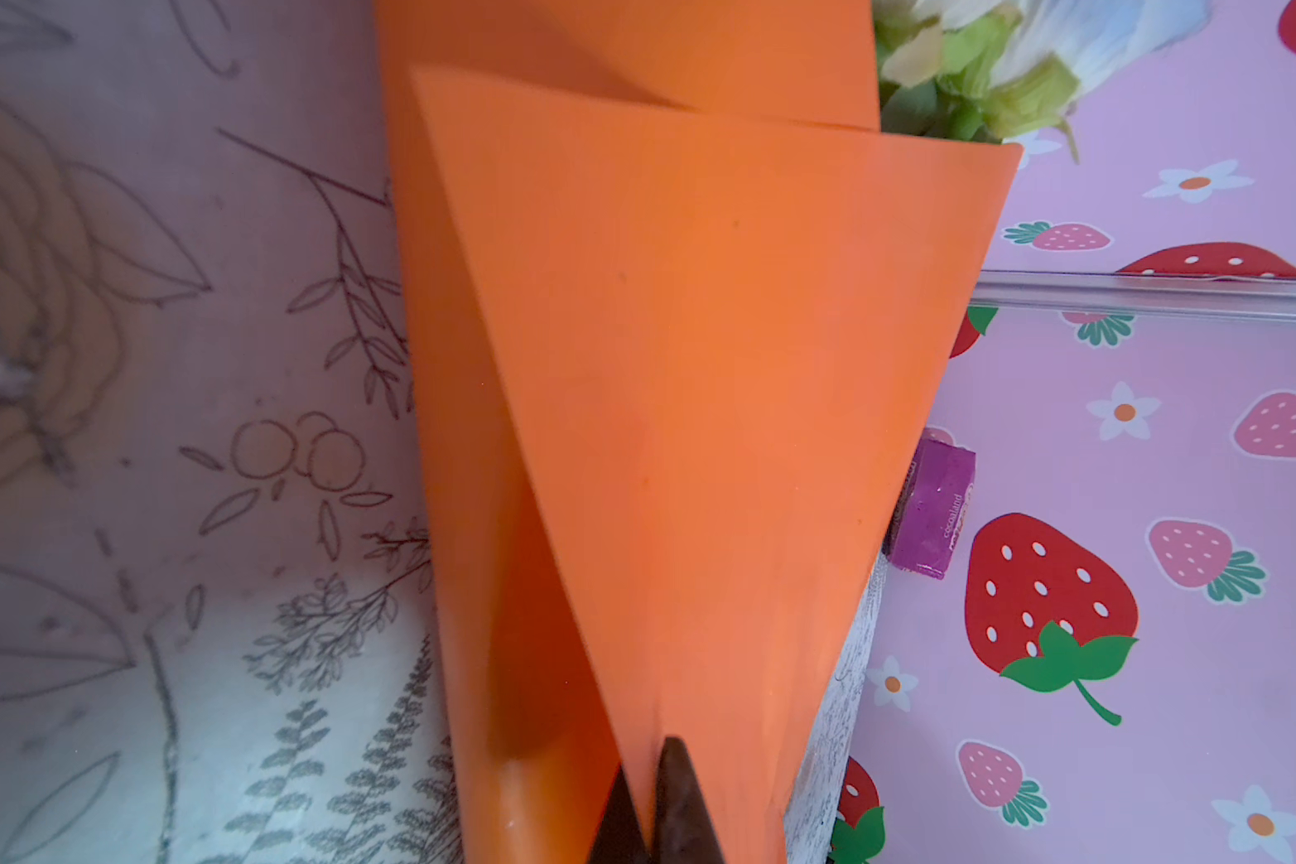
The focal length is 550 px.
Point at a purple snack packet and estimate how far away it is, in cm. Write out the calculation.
Pixel: (927, 521)
Edge pixels: (910, 570), (953, 446)
Apparent span = √((953 − 910)² + (570 − 446)²) = 131 px
Real span ≈ 12.9 cm
Depth = focal length × real span ÷ apparent span = 550 × 12.9 ÷ 131 = 54.2 cm
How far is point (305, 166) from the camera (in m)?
0.078
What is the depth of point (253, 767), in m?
0.087
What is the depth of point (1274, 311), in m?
0.550
